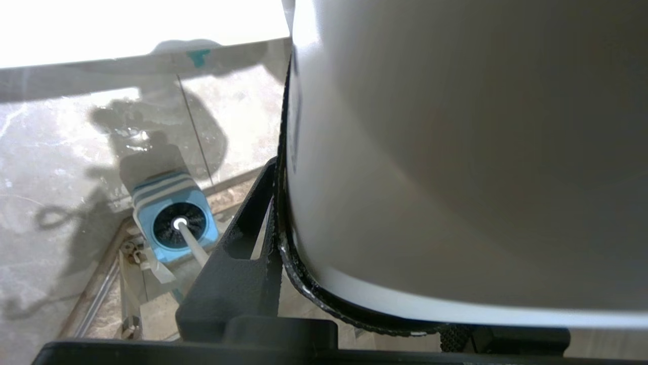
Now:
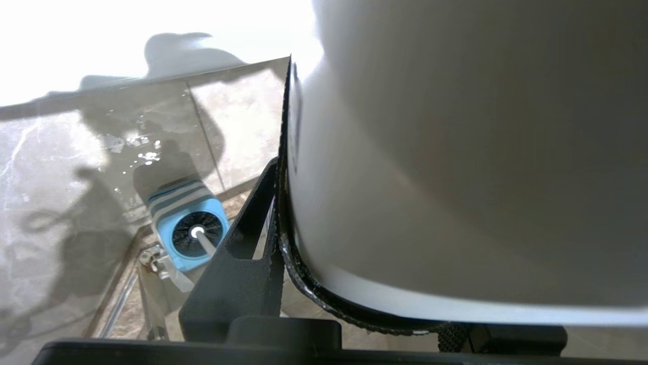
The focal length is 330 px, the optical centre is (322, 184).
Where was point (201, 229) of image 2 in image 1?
[184, 220]
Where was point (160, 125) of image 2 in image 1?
[148, 117]
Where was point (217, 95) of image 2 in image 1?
[208, 88]
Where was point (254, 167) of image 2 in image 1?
[243, 162]
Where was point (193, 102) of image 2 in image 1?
[183, 94]
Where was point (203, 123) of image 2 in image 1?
[193, 116]
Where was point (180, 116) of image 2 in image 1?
[169, 108]
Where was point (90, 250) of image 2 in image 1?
[73, 239]
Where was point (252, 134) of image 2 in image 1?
[242, 129]
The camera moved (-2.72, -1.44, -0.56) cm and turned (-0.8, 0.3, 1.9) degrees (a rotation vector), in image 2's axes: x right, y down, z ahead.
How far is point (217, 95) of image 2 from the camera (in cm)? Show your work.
Same point in image 1: (208, 88)
Lens distortion: small
Without the rotation = (208, 88) rotated by (0.8, -0.3, -1.9) degrees = (202, 87)
Disparity in x = 202 - 217 = -15 px
Pixels from centre = 202 - 322 = -120 px
Depth = (focal length · move right - pixels from centre · move ahead) / disparity = (330 · (-2.72) - (-120) · (-0.56)) / (-15) = (-897.6 - 67.2) / (-15) = -964.8 / (-15) = 64.3 cm
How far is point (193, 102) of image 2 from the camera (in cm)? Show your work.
Same point in image 1: (183, 94)
Lens distortion: small
Without the rotation = (183, 94) rotated by (0.8, -0.3, -1.9) degrees = (177, 94)
Disparity in x = 177 - 193 = -16 px
Pixels from centre = 177 - 322 = -145 px
Depth = (focal length · move right - pixels from centre · move ahead) / disparity = (330 · (-2.72) - (-145) · (-0.56)) / (-16) = (-897.6 - 81.2) / (-16) = -978.8 / (-16) = 61.2 cm
